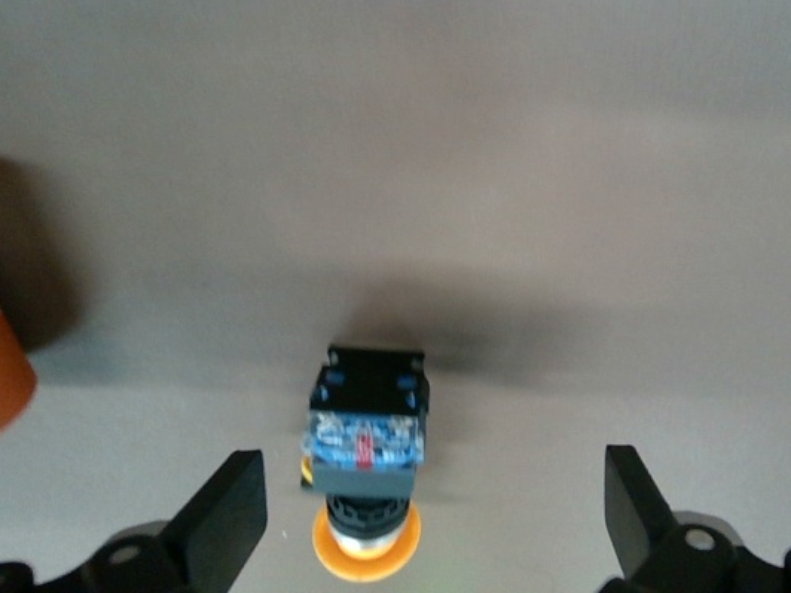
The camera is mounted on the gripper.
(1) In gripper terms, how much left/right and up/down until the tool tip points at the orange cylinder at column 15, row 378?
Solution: 4.9 inches to the left / 0.9 inches up.
